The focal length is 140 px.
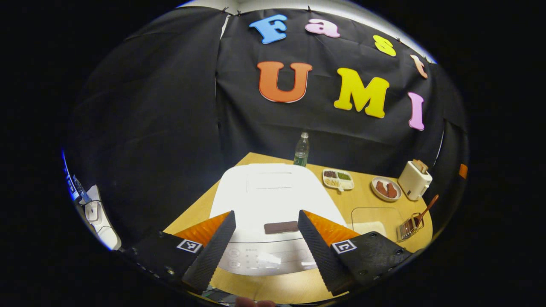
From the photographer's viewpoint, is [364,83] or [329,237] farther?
[364,83]

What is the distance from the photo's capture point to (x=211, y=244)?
7.5cm

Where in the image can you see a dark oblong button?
(280, 227)

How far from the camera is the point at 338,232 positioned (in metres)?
0.091

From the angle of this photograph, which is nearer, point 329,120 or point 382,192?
point 382,192

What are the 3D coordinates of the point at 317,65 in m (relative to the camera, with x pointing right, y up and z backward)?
(0.244, 0.542, -0.557)

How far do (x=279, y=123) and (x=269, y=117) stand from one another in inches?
2.63

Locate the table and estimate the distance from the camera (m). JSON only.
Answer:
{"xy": [375, 204], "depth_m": 0.369}

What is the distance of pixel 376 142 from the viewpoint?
62.4 cm

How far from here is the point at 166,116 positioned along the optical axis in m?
0.475

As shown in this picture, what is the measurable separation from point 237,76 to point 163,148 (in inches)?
23.43

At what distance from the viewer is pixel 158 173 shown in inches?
19.55

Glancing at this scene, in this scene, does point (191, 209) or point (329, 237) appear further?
point (191, 209)

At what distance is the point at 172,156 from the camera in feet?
1.843

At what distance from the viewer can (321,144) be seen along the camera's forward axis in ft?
2.366

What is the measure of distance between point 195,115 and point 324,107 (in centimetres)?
69.1

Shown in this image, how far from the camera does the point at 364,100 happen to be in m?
0.558

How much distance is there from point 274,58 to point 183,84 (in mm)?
515

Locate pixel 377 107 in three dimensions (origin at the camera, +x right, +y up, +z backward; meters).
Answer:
(0.589, 0.296, -0.548)
